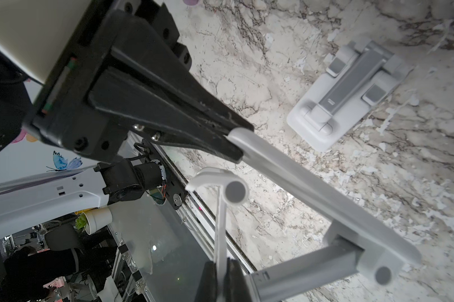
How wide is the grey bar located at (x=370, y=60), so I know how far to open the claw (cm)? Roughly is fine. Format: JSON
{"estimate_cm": 2}
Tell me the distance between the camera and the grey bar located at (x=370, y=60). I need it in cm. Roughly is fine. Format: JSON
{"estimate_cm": 19}
